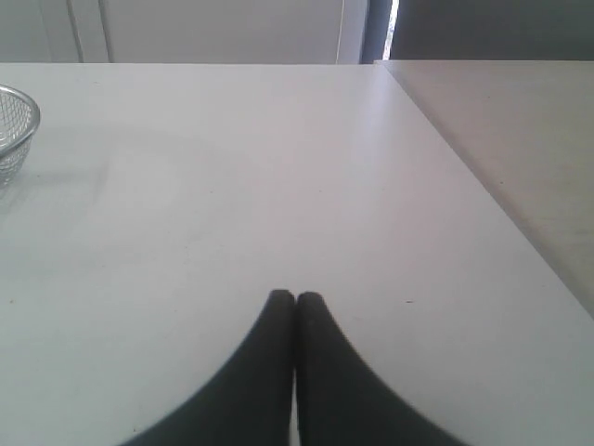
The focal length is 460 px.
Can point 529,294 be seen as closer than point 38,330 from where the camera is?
No

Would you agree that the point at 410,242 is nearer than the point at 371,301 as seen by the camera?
No

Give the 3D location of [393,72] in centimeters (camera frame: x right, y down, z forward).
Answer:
(15.5, -20.8, 72.7)

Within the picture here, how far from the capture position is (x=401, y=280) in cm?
35.5

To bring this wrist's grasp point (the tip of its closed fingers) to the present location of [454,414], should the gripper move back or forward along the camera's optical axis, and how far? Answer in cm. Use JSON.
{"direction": "forward", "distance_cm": 14.9}

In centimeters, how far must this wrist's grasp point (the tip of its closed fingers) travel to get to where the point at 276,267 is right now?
24.2

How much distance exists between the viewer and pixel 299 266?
0.36 m

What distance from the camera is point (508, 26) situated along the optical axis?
2.994 feet

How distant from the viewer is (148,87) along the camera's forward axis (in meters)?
0.63

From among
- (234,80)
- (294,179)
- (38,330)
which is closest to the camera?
(38,330)

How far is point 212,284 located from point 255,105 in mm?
317

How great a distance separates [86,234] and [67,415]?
160mm

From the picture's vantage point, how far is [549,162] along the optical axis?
0.52m

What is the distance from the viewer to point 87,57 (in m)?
0.91

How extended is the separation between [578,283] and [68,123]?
1.769ft

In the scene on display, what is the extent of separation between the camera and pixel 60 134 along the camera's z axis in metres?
0.51

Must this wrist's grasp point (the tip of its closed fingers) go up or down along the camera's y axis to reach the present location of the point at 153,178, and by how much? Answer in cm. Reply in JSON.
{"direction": "up", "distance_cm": 5.6}

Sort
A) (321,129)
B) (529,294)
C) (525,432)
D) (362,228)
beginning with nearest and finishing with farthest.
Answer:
(525,432), (529,294), (362,228), (321,129)

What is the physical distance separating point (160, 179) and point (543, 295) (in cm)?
34.9

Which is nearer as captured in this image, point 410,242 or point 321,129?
point 410,242

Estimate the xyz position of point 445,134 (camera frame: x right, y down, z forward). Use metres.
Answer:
(0.183, -0.084, 0.562)

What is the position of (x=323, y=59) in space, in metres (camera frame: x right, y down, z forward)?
(0.057, -0.299, 0.959)

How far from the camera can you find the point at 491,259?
37.7 centimetres

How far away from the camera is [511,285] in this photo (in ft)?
1.16

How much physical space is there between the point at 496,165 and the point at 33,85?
59.3 cm

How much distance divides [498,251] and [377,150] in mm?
183

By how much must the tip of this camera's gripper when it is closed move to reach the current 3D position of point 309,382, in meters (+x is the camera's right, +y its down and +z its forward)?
(0.003, -0.002, -0.044)
